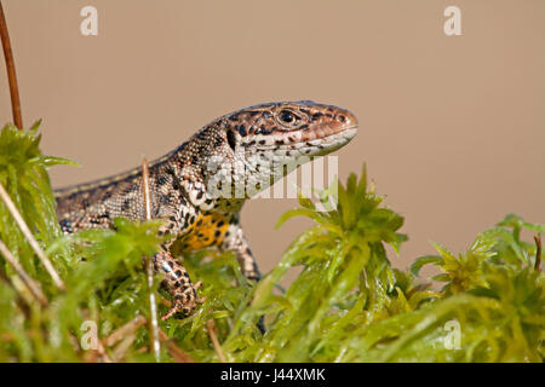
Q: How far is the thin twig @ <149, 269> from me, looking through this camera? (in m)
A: Around 0.068 m
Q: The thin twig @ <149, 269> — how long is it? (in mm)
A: Around 18 mm
